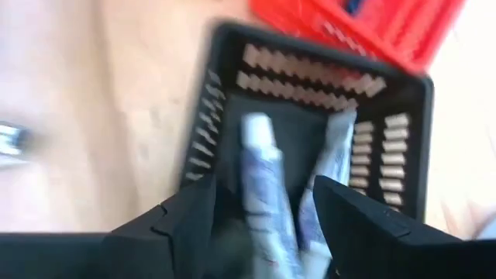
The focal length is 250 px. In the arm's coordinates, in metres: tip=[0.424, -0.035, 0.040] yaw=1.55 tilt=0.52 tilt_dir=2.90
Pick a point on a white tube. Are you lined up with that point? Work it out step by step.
White tube: pixel (263, 167)
Going straight down, the gripper lands at: (260, 182)
Offset right in the picture ≈ 0.002 m
Offset up in the picture ≈ 0.008 m
Picture right, in the arm's axes = (cos(yaw), sin(yaw)) = (cos(1.55), sin(1.55)) = (0.021, 1.000)
Picture up, in the arm's axes = (-sin(yaw), cos(yaw)) = (-1.000, 0.021)
Move = offset right · picture right + offset up · picture up = 0.002 · (0.021, 1.000) + 0.008 · (-1.000, 0.021) = (-0.008, 0.002) m
Goal = tip + move = (0.424, -0.035) + (-0.008, 0.002) = (0.416, -0.033) m
Length of the move = √((-0.008)² + 0.002²) = 0.008 m
Lined up (within 0.02 m)? 0.008 < 0.02, so yes
